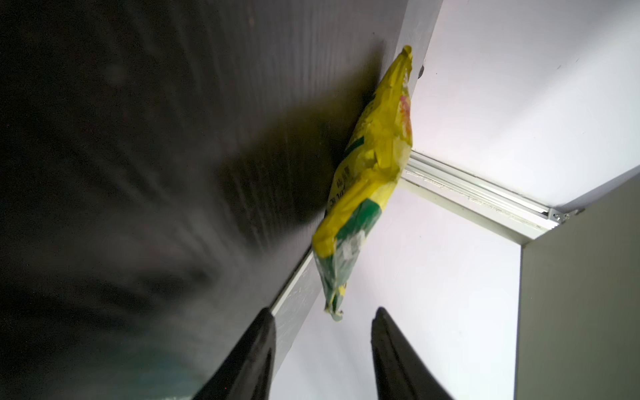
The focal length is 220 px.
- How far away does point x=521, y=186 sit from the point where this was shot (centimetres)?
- 44.1 centimeters.
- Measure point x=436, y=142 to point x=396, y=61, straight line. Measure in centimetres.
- 38.9 centimeters.
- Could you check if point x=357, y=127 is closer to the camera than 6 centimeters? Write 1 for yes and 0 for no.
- 0
